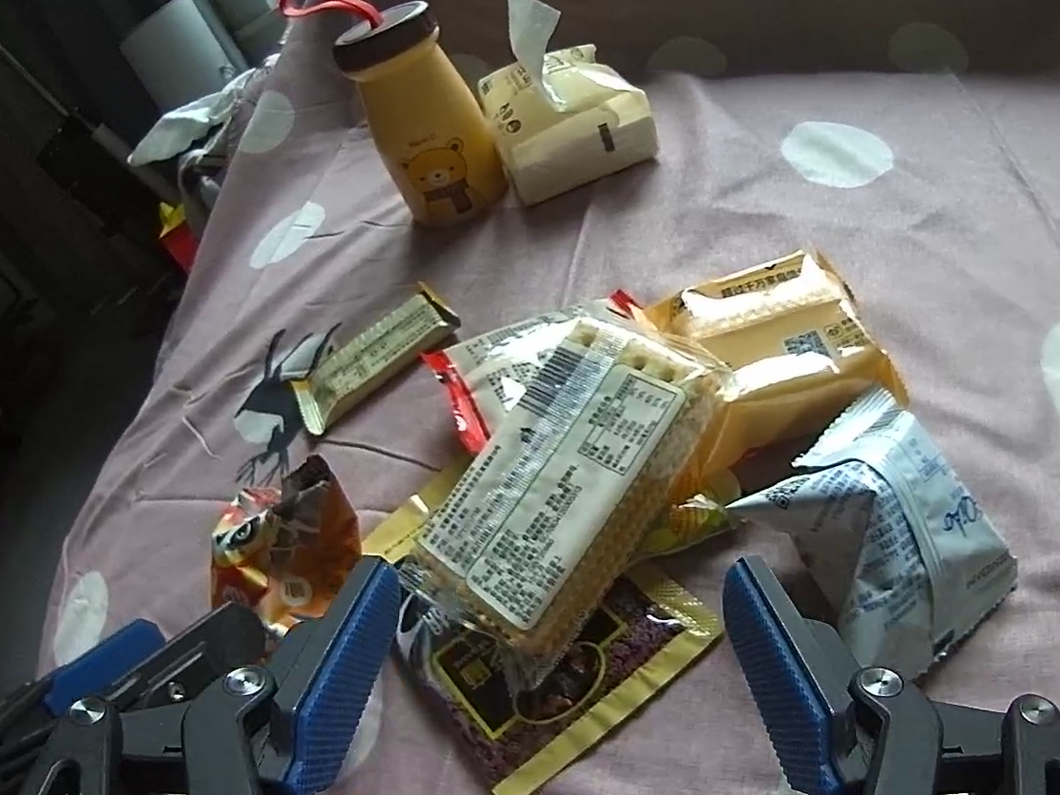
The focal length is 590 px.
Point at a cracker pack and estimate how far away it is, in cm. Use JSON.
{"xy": [567, 464], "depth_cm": 17.5}
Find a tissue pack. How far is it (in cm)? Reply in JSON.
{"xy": [576, 131], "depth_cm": 30.2}
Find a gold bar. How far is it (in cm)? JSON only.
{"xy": [367, 360], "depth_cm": 28.2}
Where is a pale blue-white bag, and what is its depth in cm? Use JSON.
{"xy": [898, 531], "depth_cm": 13.0}
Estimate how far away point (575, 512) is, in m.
0.166
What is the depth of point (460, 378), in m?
0.230
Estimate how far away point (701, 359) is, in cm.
19.7
